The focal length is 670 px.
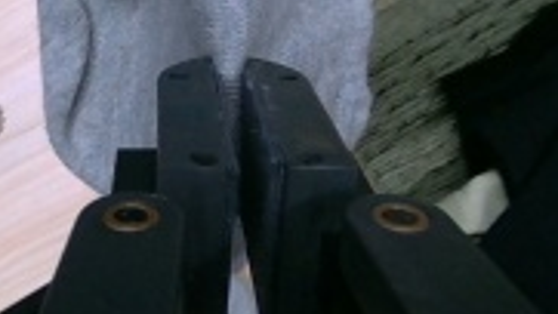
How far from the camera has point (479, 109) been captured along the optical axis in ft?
1.043

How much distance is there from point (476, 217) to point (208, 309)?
235mm

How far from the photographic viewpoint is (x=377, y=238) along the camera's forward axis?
0.076 m

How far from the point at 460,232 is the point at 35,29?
0.319 meters

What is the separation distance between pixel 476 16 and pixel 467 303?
304mm

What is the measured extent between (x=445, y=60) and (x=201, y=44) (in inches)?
9.54

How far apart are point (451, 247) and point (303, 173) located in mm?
20

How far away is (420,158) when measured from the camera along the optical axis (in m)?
0.342

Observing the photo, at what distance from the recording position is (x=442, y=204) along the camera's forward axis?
1.028 feet

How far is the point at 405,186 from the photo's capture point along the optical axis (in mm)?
341

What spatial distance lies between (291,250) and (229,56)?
0.143 ft

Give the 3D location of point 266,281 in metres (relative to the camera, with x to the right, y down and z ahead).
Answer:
(-0.002, 0.017, 0.091)

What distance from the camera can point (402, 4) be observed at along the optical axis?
0.241 m

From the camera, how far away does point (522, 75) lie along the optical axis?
1.082 ft

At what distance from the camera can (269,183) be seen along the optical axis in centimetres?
8.9

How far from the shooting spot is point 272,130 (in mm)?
94

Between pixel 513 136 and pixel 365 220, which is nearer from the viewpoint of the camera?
pixel 365 220

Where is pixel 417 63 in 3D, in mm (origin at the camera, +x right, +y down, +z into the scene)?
(68, -47, 344)

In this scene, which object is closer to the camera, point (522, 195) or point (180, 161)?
point (180, 161)

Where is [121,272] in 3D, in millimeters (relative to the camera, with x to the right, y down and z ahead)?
(-16, 12, 66)
